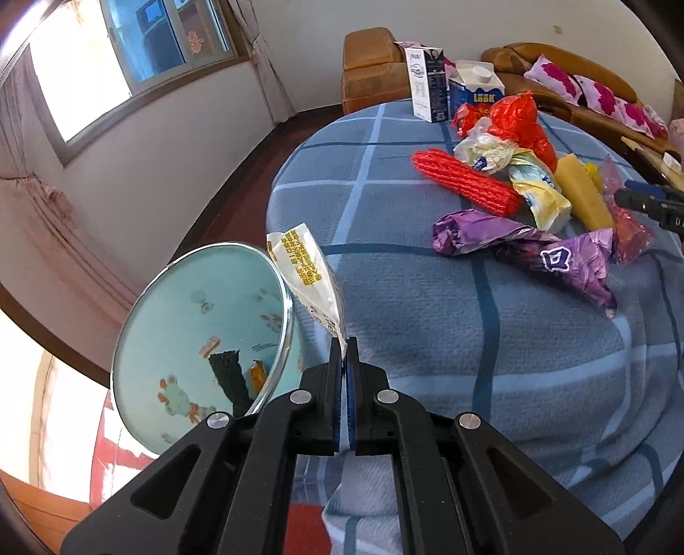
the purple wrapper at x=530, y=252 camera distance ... 15 centimetres
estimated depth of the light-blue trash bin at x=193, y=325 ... 31 centimetres
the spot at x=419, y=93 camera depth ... 34 centimetres
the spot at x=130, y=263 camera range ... 91 centimetres
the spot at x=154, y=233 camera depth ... 105 centimetres
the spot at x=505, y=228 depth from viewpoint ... 15 centimetres
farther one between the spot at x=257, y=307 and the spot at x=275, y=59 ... the spot at x=275, y=59
